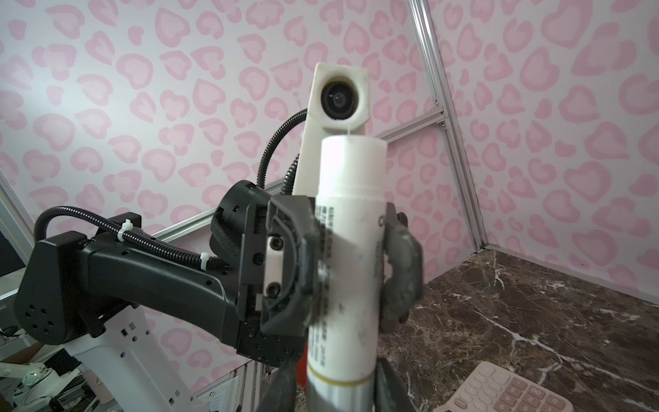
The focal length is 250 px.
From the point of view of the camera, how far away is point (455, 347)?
47.6 centimetres

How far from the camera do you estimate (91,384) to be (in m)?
0.768

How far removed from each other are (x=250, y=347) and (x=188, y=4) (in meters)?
0.699

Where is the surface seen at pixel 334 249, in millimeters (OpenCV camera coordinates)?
(2, 13, 82)

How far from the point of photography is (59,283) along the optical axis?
0.809 ft

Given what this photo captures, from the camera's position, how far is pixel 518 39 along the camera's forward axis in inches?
19.42

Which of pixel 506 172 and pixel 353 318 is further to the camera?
pixel 506 172

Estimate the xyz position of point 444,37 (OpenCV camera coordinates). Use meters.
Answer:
(0.295, -0.405, 0.649)

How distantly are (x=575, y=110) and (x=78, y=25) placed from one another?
3.256 ft

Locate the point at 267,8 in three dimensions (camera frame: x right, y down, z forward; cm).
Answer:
(-15.0, -44.7, 61.8)

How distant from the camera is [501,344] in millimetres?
446

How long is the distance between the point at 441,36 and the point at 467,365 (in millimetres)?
710

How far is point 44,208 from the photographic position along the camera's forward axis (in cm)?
55.5

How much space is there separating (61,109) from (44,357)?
40.77 inches

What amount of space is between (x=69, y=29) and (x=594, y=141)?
3.421 feet

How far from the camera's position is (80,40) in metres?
0.546

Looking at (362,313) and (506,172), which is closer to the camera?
(362,313)

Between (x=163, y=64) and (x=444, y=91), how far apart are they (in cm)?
70.1

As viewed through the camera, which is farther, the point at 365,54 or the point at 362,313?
the point at 365,54

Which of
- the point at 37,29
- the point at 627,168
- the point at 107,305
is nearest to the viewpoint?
the point at 107,305

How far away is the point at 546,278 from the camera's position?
21.13 inches

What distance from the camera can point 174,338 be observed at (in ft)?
2.088

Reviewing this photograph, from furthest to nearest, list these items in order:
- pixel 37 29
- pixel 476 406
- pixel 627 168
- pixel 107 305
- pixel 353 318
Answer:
pixel 37 29
pixel 627 168
pixel 476 406
pixel 107 305
pixel 353 318
